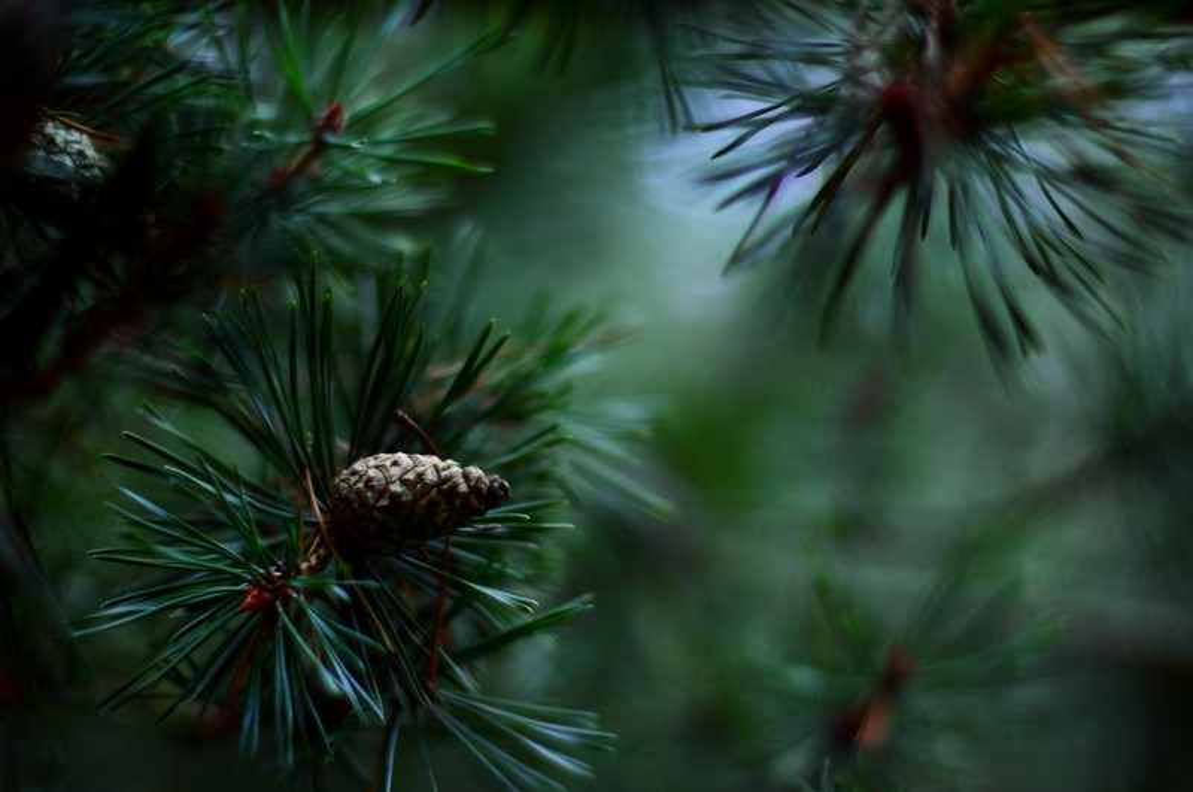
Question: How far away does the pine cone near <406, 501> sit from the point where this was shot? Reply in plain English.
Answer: About 12.8 inches.

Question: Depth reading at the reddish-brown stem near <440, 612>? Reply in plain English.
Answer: I'd say 13.6 inches.

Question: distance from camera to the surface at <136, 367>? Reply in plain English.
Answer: Roughly 15.1 inches.

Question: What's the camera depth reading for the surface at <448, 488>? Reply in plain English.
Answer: It's 12.9 inches away.

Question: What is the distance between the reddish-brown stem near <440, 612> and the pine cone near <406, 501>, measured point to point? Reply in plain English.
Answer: Best guess: 1.4 inches.

